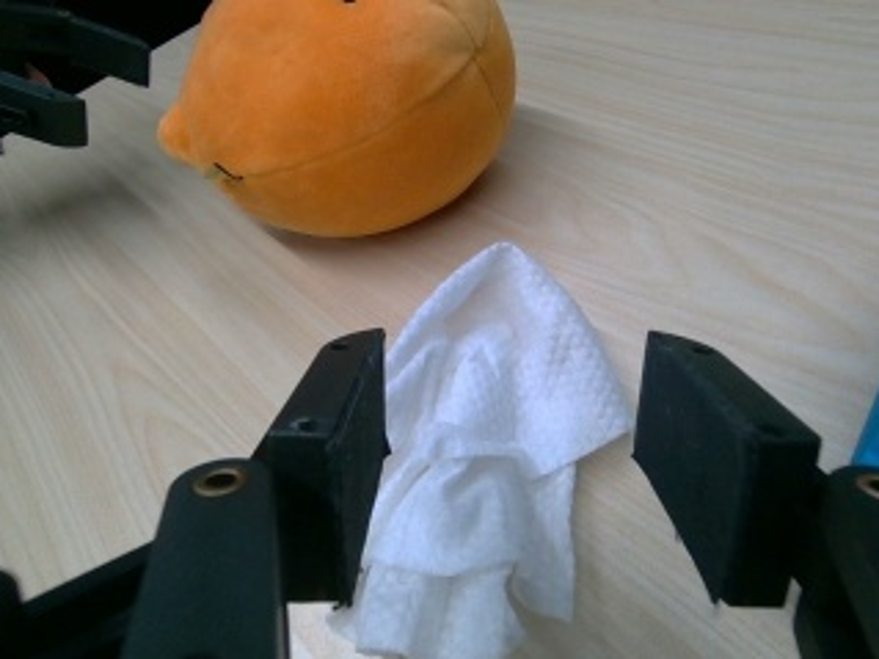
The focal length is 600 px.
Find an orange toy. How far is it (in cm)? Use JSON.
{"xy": [340, 117], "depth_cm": 20.8}
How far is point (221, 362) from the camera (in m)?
0.243
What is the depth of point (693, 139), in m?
0.259
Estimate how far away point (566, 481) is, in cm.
16.4
